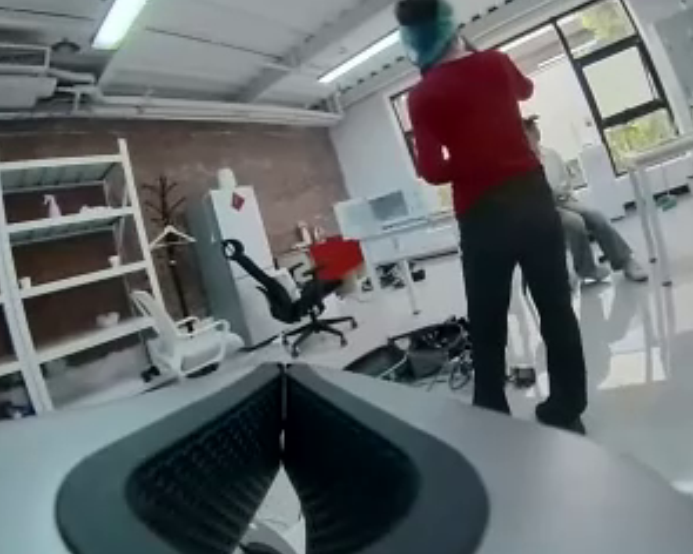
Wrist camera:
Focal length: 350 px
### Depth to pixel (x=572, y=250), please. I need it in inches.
Approx. 90.9 inches.

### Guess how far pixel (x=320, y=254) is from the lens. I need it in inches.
Approx. 155.4 inches.

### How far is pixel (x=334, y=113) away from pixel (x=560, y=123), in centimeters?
Approx. 322.0 centimeters.

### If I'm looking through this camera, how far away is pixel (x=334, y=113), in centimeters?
Approx. 506.5 centimeters.

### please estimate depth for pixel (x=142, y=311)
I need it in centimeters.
Approx. 282.8 centimeters.

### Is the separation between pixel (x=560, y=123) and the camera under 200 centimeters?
Nope.

